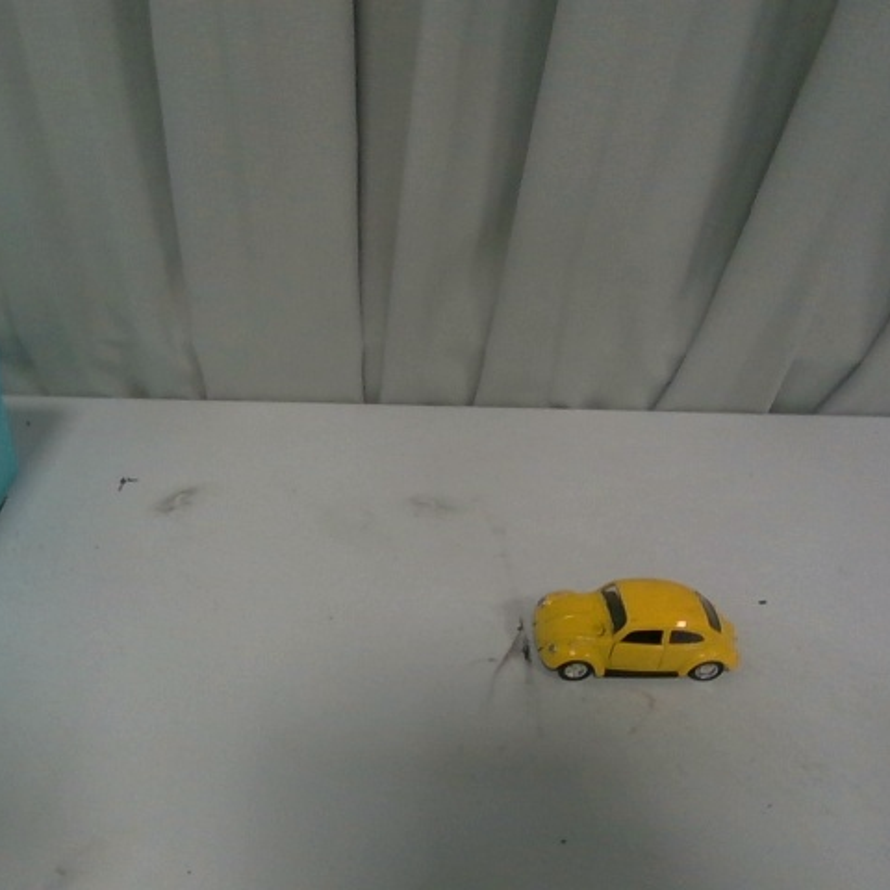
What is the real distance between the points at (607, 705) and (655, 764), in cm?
3.5
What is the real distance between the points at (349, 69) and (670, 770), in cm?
41.7
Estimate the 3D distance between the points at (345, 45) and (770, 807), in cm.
45.3
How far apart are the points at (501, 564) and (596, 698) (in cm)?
10.3
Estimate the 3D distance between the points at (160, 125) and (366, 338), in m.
0.20
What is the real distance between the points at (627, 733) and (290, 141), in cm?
38.0
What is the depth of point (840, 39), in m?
0.40
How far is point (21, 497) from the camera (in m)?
0.49
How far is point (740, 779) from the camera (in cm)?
34.4
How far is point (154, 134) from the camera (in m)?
0.46
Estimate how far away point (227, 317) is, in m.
0.54
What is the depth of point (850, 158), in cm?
43.0
